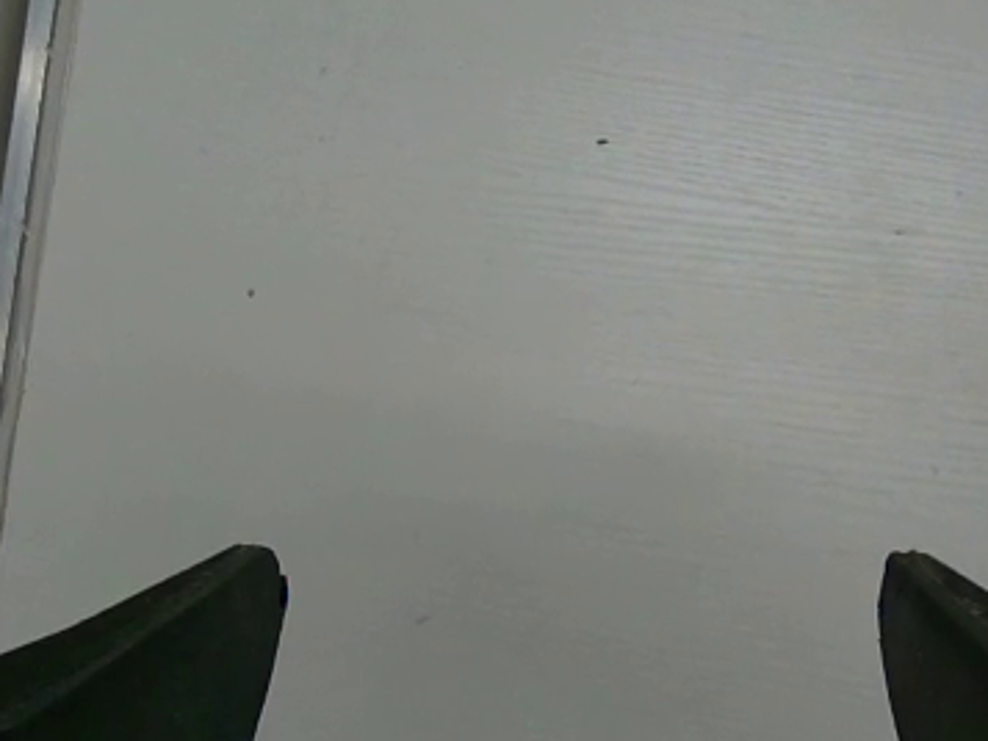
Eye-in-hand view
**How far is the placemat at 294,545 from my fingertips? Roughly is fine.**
The camera can't see the placemat from here.

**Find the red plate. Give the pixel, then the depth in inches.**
I don't see a red plate.

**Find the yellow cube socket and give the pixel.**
I can't spot any yellow cube socket.

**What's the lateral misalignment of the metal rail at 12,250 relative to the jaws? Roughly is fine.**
9 inches left or so.

